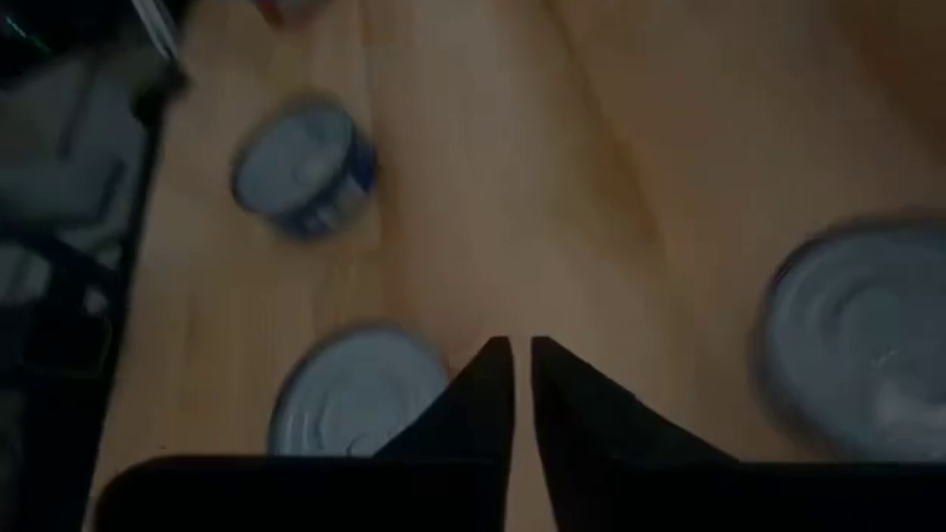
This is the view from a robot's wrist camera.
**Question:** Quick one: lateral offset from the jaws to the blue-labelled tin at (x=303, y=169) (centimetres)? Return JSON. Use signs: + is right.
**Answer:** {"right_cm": -11.1}

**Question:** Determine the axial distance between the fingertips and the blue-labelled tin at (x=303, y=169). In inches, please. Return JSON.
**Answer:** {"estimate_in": 7.2}

